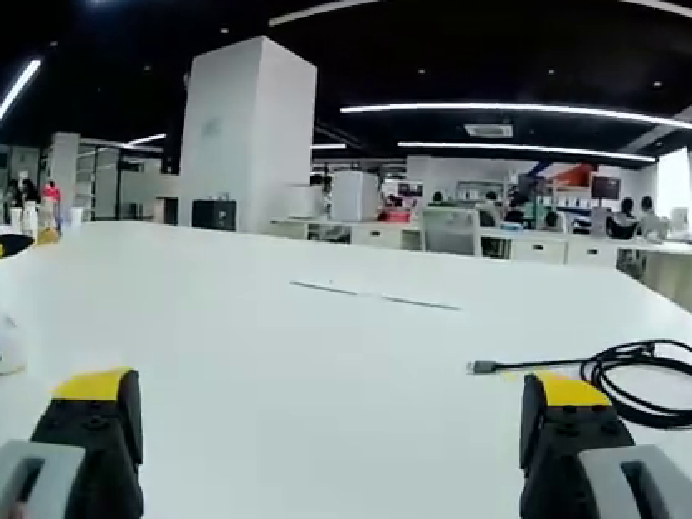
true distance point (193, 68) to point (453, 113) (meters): 3.80
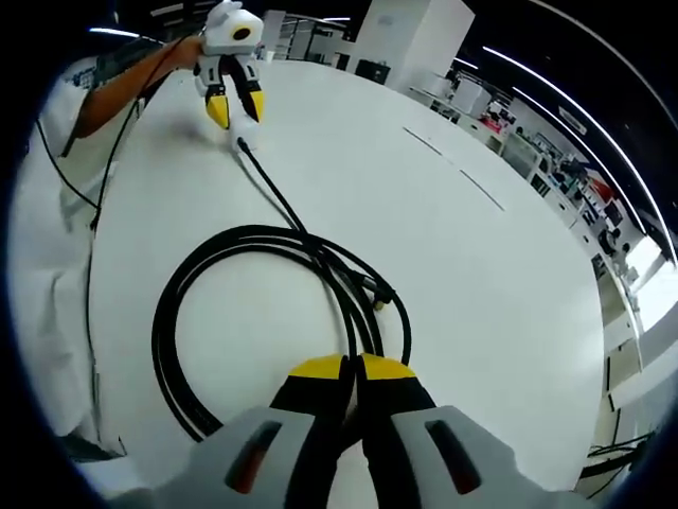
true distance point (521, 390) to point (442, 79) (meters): 3.09
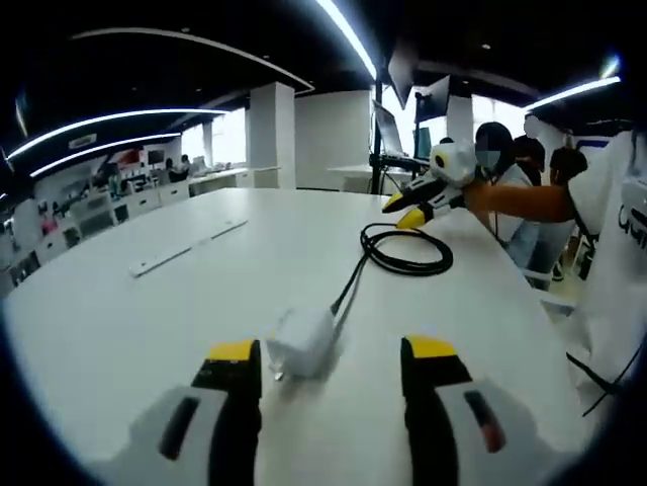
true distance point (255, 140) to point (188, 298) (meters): 4.43
